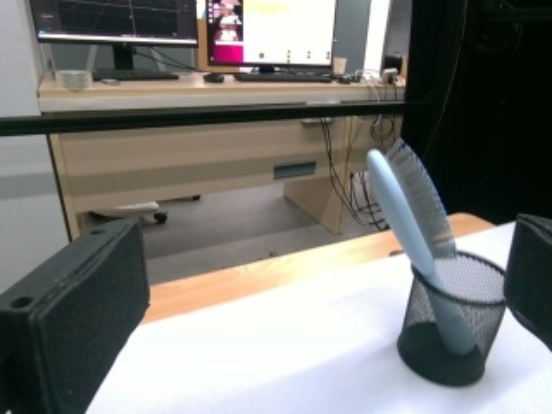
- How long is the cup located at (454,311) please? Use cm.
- I'd put the cup located at (454,311) at 12 centimetres.
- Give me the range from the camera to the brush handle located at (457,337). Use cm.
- Roughly 32 centimetres from the viewpoint.
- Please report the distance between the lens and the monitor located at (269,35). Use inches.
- It's about 67 inches away.
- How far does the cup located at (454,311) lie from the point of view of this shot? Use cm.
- The depth is 31 centimetres.
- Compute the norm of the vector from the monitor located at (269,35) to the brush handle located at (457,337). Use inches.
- Close to 65 inches.
